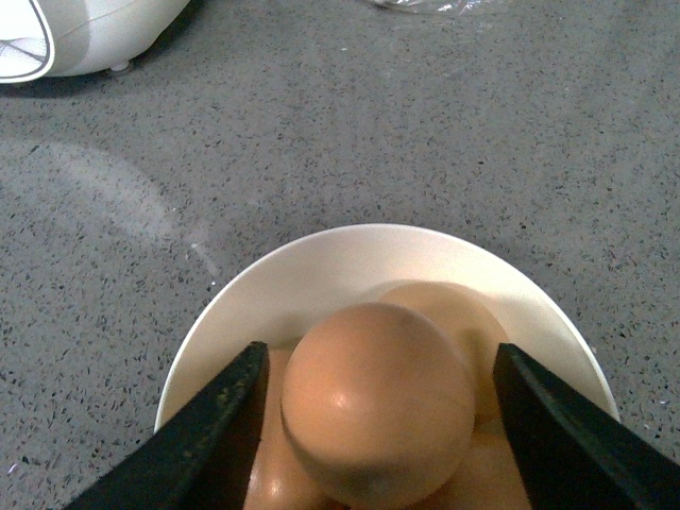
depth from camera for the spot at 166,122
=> ~0.248 m
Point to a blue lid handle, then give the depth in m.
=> I can't find the blue lid handle in this picture.
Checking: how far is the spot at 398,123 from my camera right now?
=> ~0.234 m
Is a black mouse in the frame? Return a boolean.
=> False
